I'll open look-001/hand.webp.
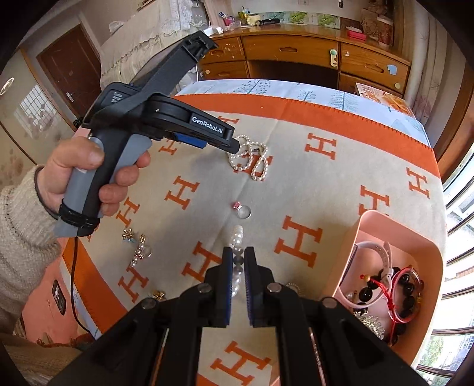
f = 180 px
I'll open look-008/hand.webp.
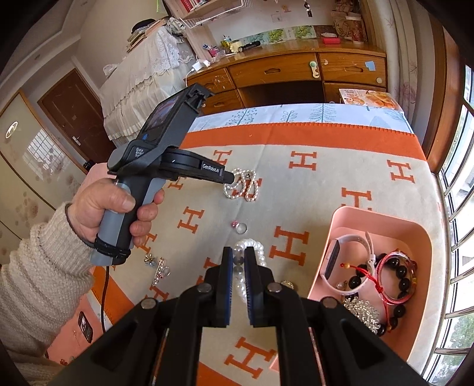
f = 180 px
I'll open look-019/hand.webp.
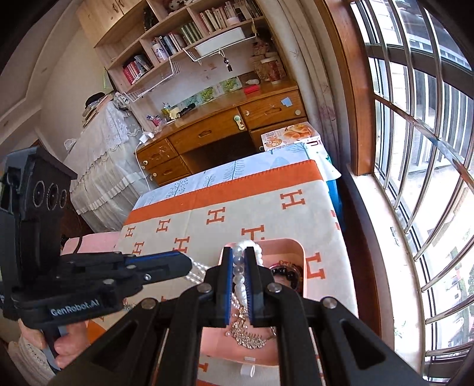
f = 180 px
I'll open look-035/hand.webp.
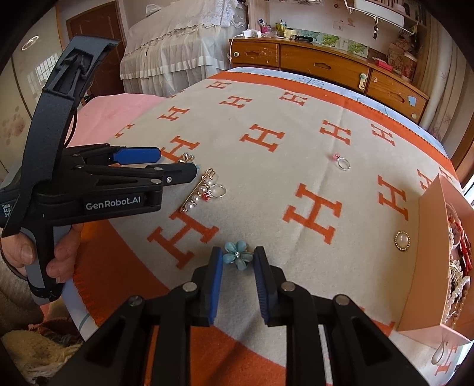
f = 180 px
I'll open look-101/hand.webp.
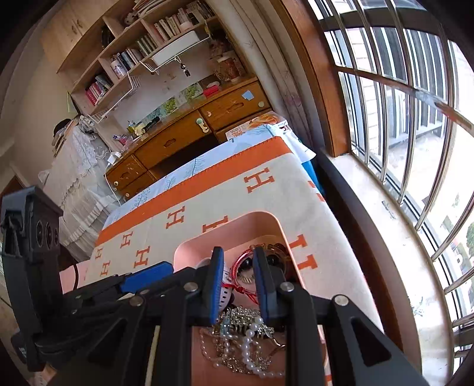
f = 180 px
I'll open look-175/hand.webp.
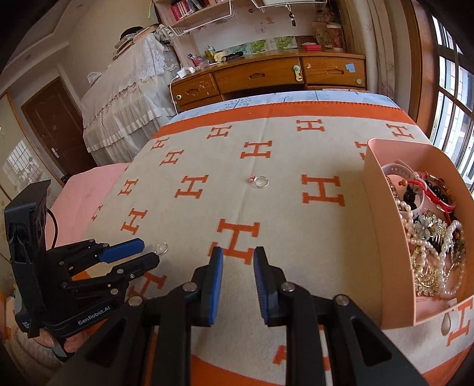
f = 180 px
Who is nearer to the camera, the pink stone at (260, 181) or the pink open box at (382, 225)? The pink open box
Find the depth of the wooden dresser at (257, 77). 31.1 inches
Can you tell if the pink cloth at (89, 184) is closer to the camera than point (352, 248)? No
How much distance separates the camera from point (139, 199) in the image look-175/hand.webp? 10.9 inches
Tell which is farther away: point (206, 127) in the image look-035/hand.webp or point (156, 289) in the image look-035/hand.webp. Point (206, 127) in the image look-035/hand.webp
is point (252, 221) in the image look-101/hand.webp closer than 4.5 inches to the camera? No
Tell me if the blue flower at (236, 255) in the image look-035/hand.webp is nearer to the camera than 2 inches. No
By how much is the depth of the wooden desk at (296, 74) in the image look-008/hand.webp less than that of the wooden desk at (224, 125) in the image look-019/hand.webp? 10.2 inches
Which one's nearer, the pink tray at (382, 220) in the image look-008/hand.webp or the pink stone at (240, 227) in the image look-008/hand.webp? The pink tray
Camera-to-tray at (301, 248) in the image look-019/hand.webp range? 9.1 inches
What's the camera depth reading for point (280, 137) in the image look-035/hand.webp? 8.2 inches
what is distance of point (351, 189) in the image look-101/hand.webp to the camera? 23.7 inches
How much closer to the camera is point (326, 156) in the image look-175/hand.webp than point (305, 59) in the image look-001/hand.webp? 15.5 inches
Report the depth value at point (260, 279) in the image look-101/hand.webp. 3.5 inches
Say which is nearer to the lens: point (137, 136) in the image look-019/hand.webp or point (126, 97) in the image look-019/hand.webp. Point (126, 97) in the image look-019/hand.webp
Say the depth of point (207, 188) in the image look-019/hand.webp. 19.7 inches
